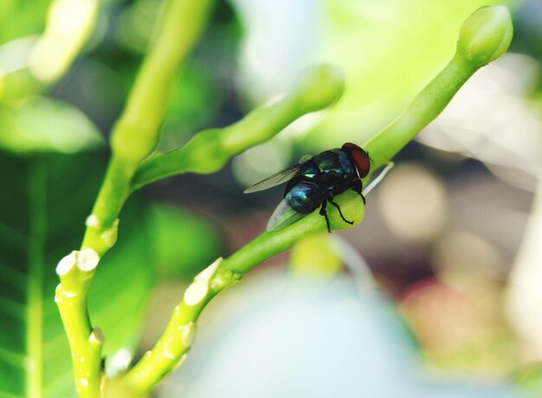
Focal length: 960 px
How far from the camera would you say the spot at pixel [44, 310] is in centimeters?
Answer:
9.3
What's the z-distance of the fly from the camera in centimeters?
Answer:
8.3
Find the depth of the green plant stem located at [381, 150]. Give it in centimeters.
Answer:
6.9
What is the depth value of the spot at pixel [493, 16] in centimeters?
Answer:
6.7
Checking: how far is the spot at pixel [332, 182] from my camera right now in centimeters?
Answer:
8.2
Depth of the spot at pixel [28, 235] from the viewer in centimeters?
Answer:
9.4
